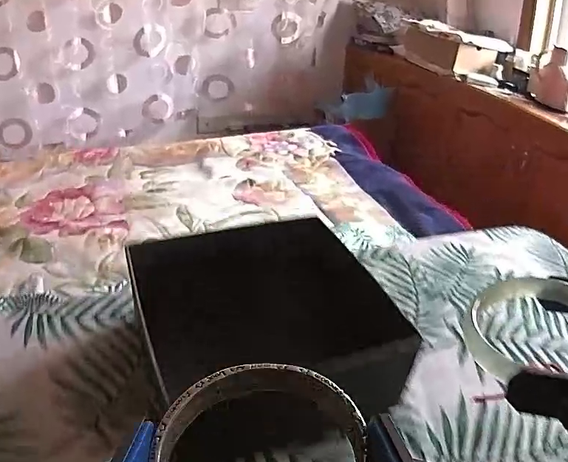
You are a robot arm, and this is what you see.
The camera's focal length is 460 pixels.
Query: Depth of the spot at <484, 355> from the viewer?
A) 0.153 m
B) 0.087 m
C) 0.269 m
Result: A
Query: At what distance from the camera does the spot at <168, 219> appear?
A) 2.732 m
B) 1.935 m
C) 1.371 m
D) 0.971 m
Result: D
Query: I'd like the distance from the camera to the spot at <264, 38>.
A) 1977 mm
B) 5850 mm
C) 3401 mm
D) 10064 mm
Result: A
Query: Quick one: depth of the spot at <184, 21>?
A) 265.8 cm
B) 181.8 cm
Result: B
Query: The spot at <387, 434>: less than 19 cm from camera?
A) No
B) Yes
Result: B
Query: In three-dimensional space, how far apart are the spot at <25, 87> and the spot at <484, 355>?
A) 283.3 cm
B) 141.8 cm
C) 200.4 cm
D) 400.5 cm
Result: C
